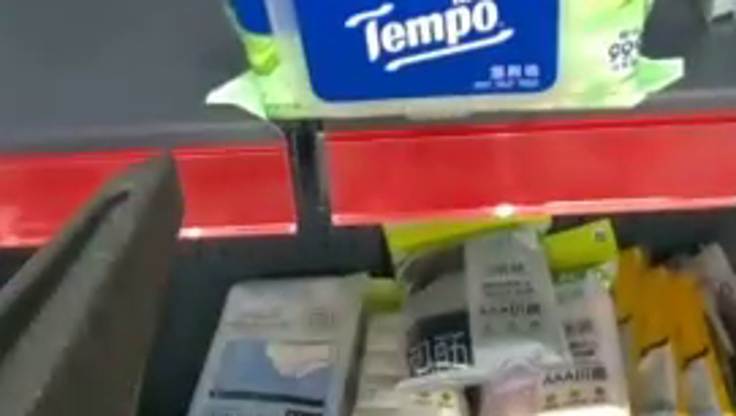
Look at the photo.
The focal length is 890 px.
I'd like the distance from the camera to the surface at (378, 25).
Roughly 33.3 cm.
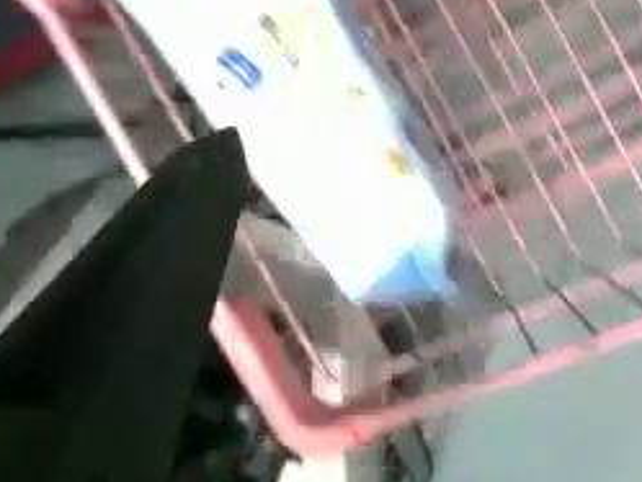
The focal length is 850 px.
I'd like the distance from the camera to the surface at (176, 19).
Roughly 39.2 cm.
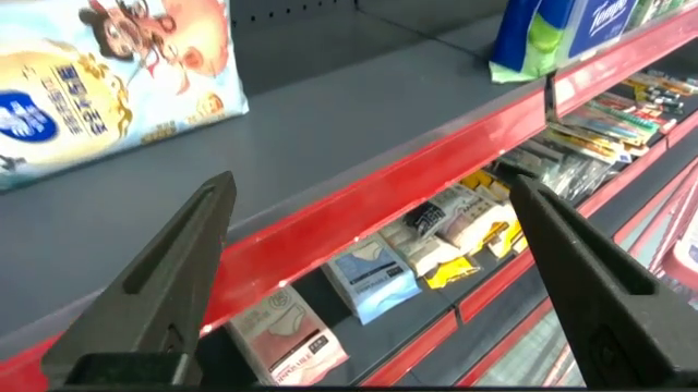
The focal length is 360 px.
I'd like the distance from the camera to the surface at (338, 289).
Roughly 61.5 cm.
